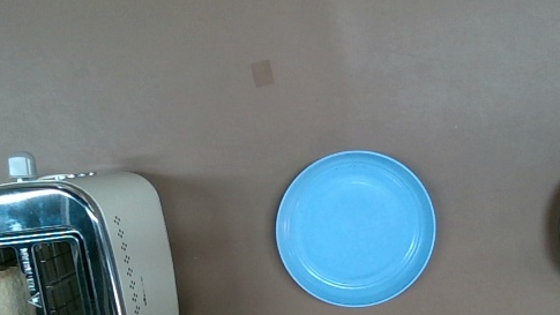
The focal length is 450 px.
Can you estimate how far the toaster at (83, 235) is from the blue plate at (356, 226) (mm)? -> 318mm
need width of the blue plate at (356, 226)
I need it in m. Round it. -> 0.20m
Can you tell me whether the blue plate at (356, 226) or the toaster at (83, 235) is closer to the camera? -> the toaster
